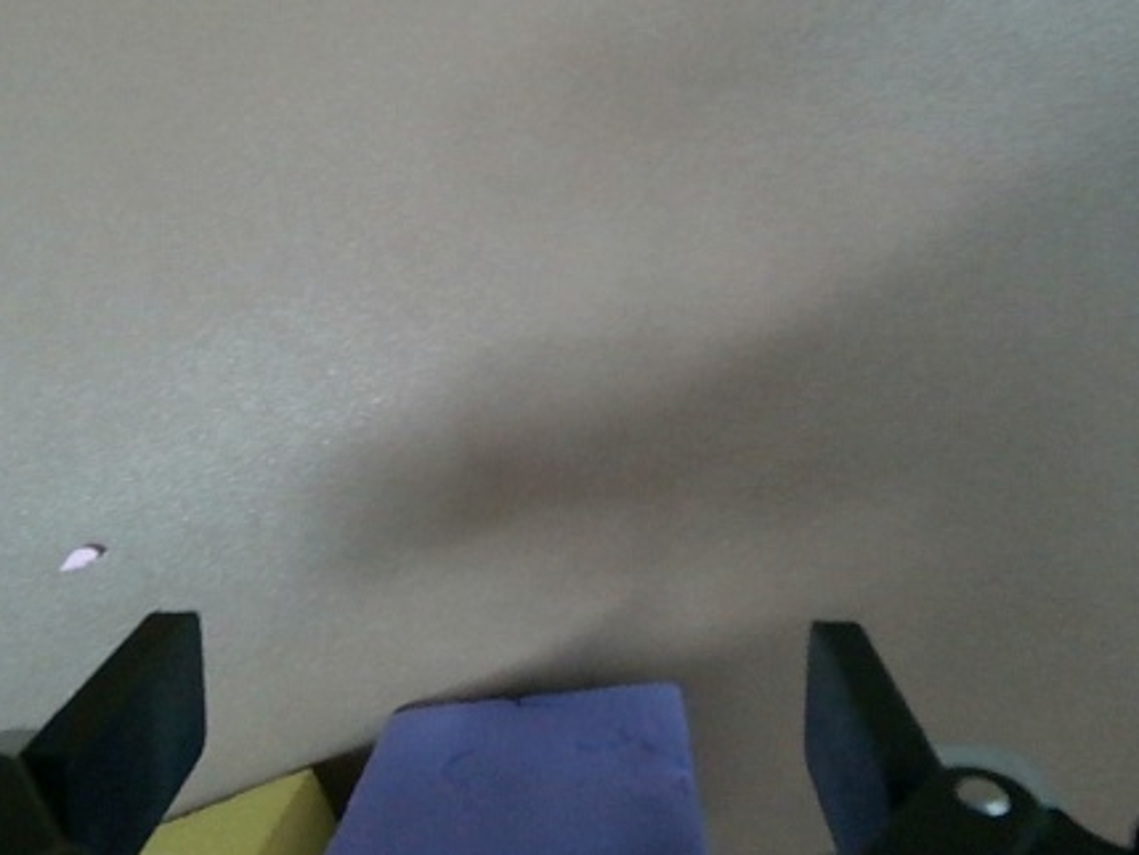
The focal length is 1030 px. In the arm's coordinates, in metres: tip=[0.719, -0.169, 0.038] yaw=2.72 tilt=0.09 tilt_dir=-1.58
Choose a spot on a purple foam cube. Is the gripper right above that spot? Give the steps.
Purple foam cube: at (511, 803)
Going straight down, the gripper lands at: (527, 594)
Gap right in the picture ≈ -0.001 m
Gap up in the picture ≈ -0.023 m
Picture right, in the arm's axes = (cos(yaw), sin(yaw)) = (cos(2.72), sin(2.72)) = (-0.912, 0.409)
Picture up, in the arm's axes = (-sin(yaw), cos(yaw)) = (-0.409, -0.912)
Move = gap right · picture right + gap up · picture up = -0.001 · (-0.912, 0.409) + (-0.023) · (-0.409, -0.912) = (0.010, 0.021) m
Target = tip + move = (0.719, -0.169) + (0.010, 0.021) = (0.729, -0.148) m
Length of the move = √(0.010² + 0.021²) = 0.023 m
Lined up (within 0.02 m)? 0.023 ≥ 0.02, so no
